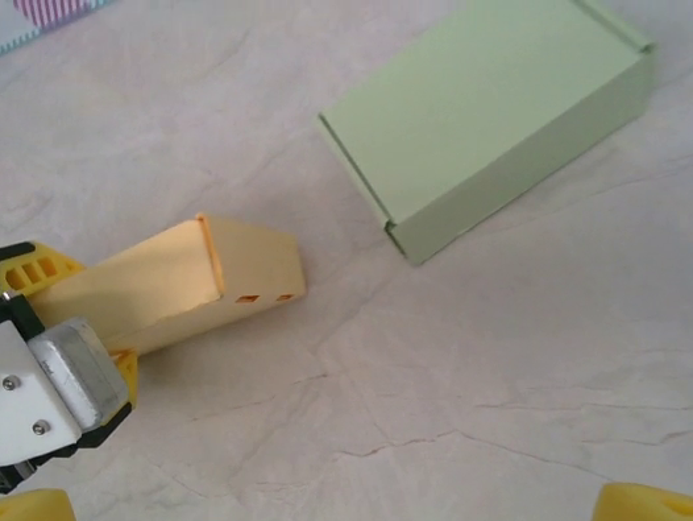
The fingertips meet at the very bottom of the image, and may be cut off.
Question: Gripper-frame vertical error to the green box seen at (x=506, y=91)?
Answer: 60 millimeters up

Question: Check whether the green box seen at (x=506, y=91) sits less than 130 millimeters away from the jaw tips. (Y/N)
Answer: N

